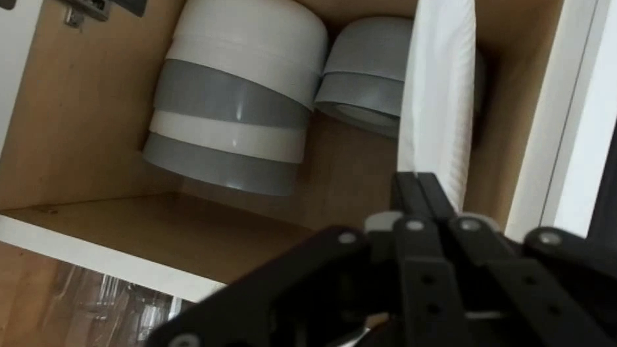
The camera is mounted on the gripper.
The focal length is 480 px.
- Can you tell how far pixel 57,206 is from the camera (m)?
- 0.419 m
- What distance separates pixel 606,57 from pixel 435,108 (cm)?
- 15.6 cm
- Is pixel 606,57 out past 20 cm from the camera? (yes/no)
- yes
